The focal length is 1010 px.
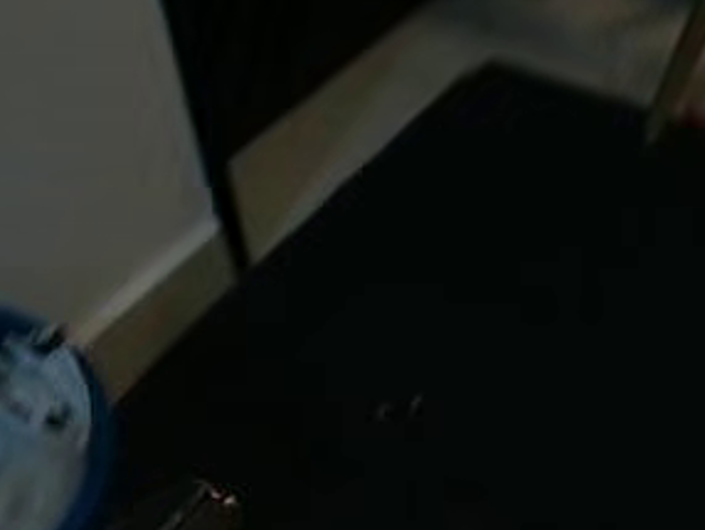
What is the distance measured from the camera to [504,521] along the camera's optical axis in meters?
0.949

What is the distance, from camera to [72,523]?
678 mm

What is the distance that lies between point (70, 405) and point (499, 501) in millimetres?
426

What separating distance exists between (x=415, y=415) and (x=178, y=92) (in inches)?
15.77

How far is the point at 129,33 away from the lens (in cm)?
97.7

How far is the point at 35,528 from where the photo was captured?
27.30 inches

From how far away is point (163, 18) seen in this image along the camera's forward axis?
3.301 ft

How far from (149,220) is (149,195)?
0.090 ft

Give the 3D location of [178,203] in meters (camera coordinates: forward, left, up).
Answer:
(1.111, 0.179, 0.062)

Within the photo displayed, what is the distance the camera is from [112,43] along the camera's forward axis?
3.167 ft

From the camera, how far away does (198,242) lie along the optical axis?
1.146 meters

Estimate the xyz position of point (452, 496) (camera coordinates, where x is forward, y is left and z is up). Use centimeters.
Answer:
(97.4, -9.8, -22.7)

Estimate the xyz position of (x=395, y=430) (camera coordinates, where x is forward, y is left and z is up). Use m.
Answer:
(1.039, -0.046, -0.171)

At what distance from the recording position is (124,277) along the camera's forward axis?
108.4cm

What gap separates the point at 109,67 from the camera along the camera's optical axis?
973 millimetres
